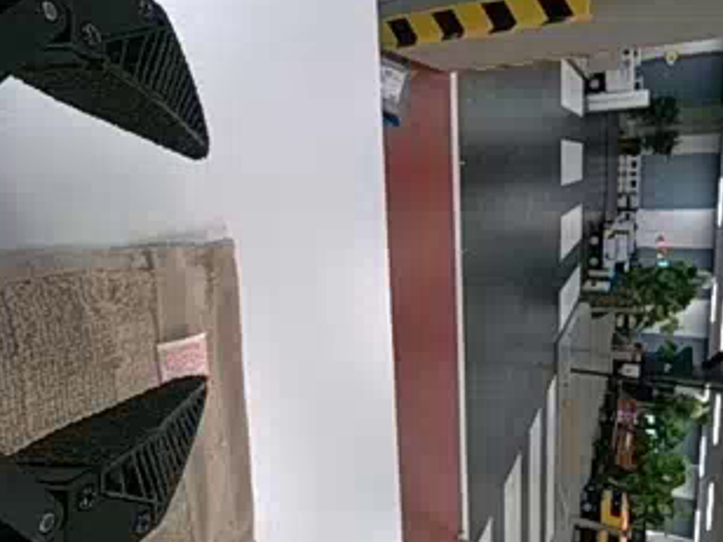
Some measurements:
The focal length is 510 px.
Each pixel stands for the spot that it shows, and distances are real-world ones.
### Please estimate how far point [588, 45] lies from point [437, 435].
6.8 ft

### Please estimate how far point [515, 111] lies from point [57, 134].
13.8 ft

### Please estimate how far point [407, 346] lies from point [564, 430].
17.3 ft

